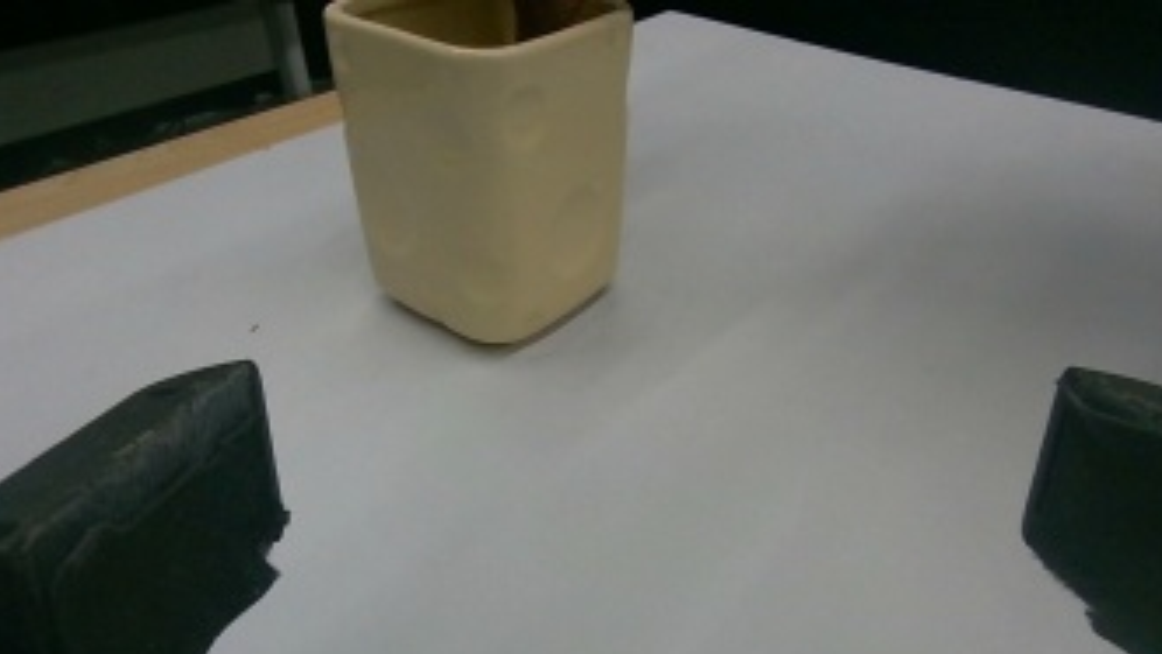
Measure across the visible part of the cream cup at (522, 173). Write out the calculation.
True span ≈ 9.9 cm
Edge pixels: (351, 173), (624, 173)
Span in the image = 624 - 351 = 273 px
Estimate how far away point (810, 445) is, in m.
0.257
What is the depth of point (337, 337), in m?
0.297
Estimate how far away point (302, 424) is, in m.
0.259
